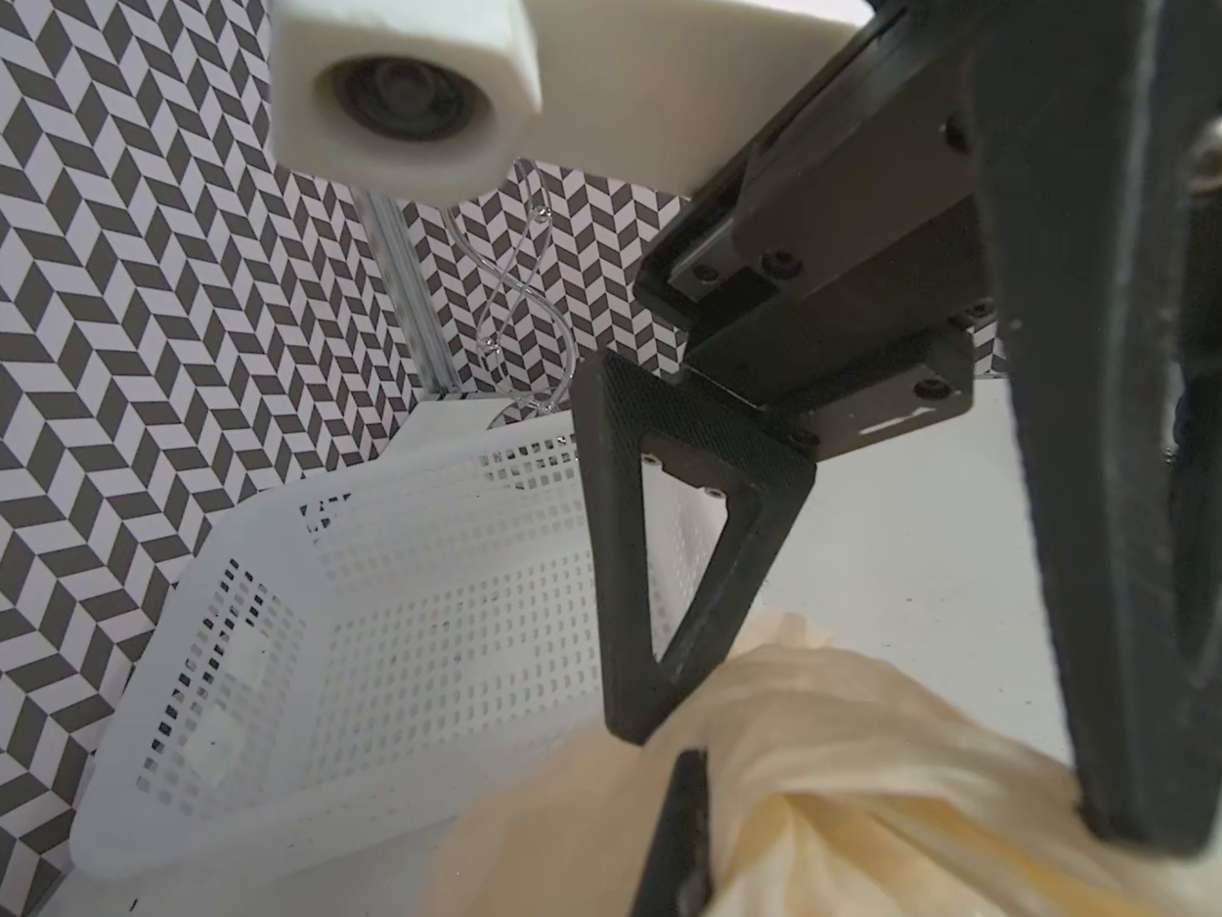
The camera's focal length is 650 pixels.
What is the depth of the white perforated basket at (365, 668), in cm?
45.7
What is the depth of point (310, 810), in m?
0.338
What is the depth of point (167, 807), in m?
0.349
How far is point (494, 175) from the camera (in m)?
0.096
